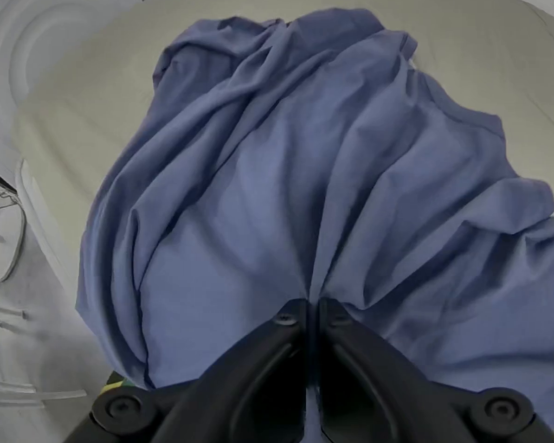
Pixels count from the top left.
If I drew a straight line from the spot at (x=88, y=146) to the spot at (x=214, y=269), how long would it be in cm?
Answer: 21.3
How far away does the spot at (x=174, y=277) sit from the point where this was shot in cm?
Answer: 15.9
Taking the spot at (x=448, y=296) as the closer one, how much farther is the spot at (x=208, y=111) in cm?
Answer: 4.5
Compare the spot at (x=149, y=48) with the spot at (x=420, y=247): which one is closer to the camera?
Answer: spot at (x=420, y=247)
